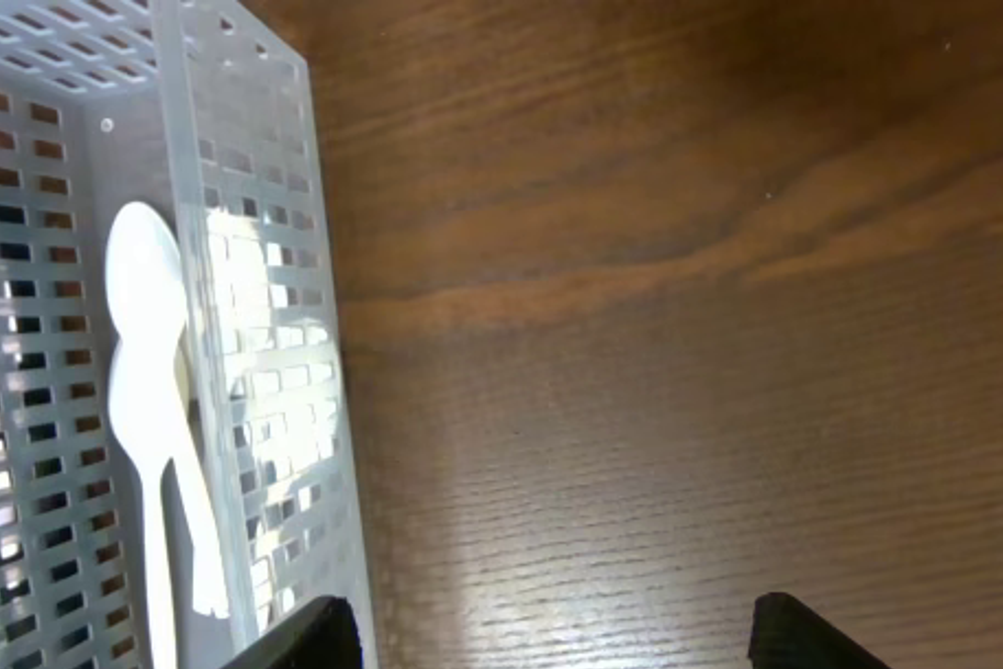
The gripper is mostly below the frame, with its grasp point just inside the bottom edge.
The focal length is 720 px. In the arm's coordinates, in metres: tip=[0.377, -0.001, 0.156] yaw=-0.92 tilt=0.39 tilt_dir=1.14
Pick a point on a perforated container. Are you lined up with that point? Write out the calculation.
Perforated container: at (44, 110)
Spot straight below the gripper: (631, 449)
Offset right in the image ≈ -0.234 m
Offset up in the image ≈ 0.129 m
Image right, in the arm's axes = (cos(yaw), sin(yaw)) = (cos(-0.92), sin(-0.92)) = (0.606, -0.796)
Image up, in the arm's axes = (-sin(yaw), cos(yaw)) = (0.796, 0.606)
Move = offset right × image right + offset up × image up = -0.234 × (0.606, -0.796) + 0.129 × (0.796, 0.606) = (-0.039, 0.264) m
Goal = tip + move = (0.377, -0.001) + (-0.039, 0.264) = (0.338, 0.263) m
Length of the move = √((-0.039)² + 0.264²) = 0.267 m
Lined up (within 0.02 m)? 0.267 ≥ 0.02, so no
